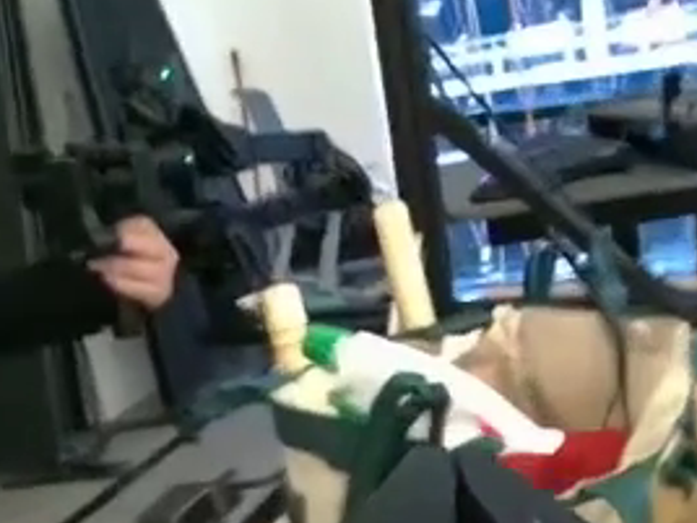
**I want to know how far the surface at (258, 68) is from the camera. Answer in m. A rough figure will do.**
3.49 m

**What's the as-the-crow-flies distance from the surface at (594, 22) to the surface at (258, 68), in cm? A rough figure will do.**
134 cm

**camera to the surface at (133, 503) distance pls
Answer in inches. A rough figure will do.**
101 in

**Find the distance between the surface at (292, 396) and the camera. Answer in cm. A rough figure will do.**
30 cm

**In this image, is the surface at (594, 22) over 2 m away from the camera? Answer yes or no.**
Yes

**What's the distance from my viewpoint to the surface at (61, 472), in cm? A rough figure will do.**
290 cm

